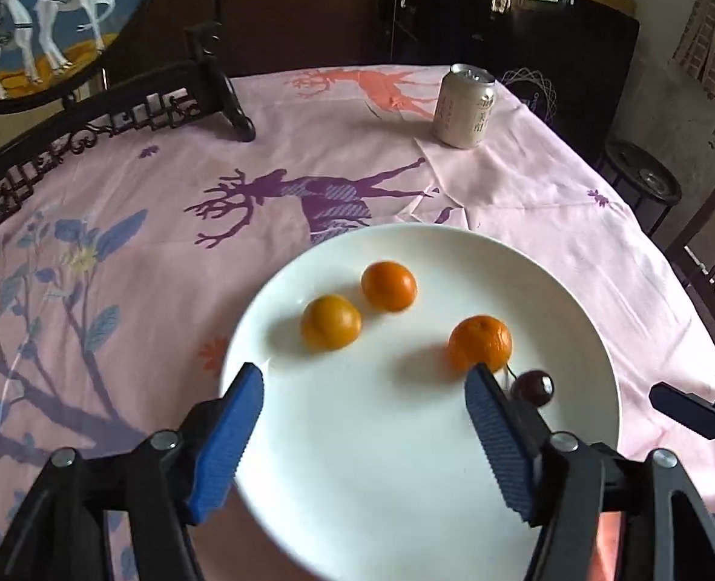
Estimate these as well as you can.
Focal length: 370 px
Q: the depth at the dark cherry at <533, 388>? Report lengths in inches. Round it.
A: Around 8 in.
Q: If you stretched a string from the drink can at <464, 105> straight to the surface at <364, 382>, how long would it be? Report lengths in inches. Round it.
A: Around 12 in.
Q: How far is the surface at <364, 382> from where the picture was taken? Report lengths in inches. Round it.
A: Around 9 in.
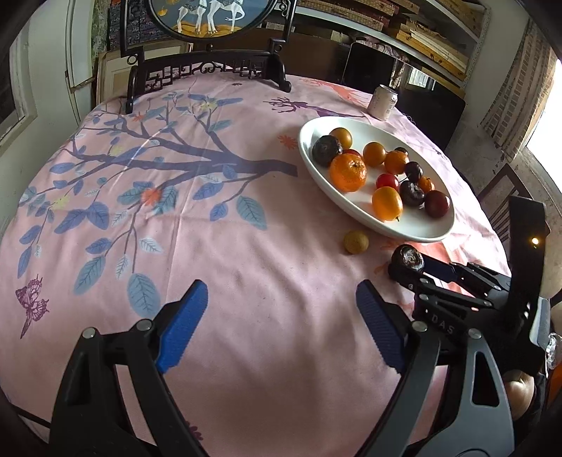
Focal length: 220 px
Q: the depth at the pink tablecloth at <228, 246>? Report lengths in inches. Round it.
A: Around 7 in.
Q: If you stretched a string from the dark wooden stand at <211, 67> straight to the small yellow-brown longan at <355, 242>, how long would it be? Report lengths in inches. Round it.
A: Around 20 in.
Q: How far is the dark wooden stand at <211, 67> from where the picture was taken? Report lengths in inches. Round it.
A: Around 16 in.
